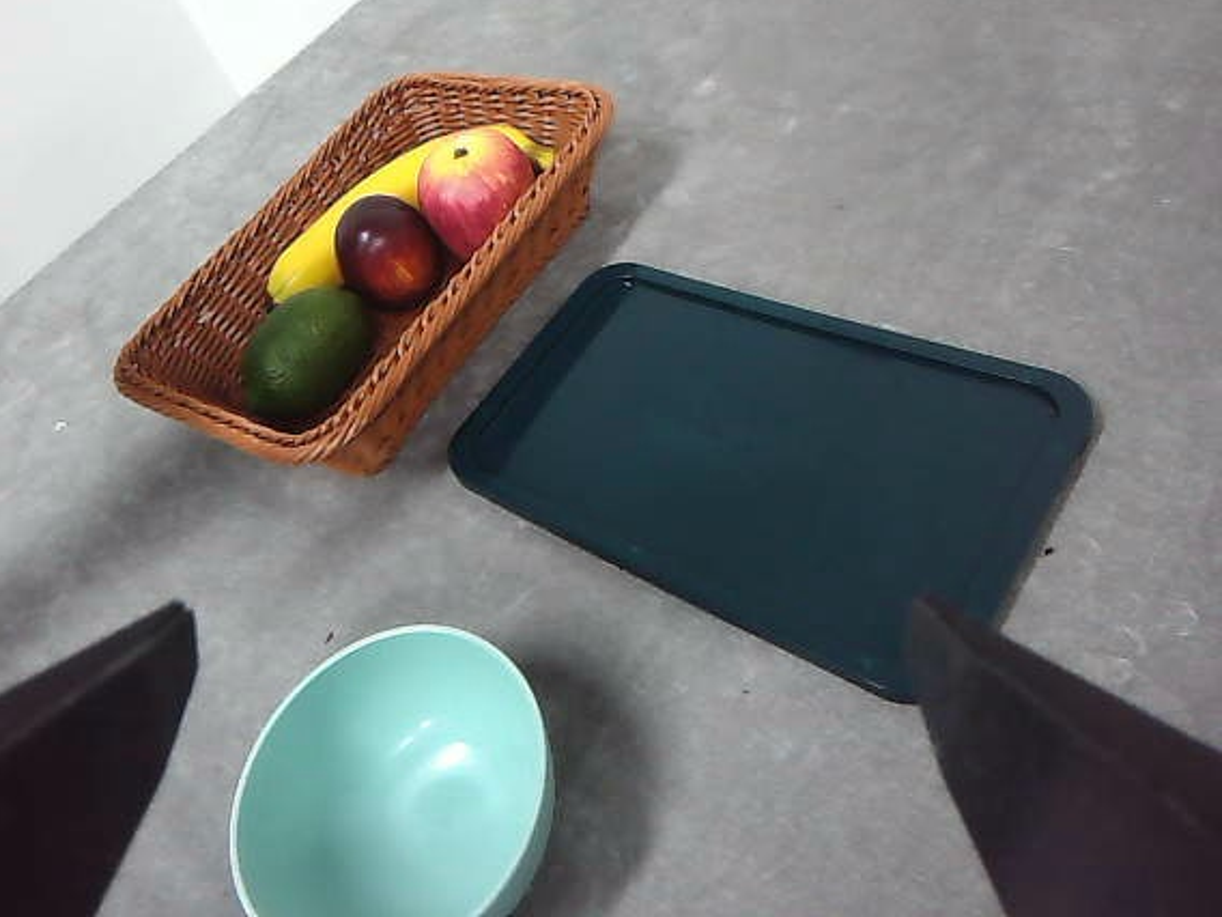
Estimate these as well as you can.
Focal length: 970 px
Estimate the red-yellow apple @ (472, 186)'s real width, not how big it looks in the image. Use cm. 6.6 cm.
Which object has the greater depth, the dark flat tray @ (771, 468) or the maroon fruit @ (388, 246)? The maroon fruit.
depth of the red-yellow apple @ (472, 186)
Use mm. 539 mm.
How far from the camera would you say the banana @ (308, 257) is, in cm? 57.8 cm.
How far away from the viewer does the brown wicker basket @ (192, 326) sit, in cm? 57.9 cm.
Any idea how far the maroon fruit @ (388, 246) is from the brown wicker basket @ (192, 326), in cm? 13.4 cm.
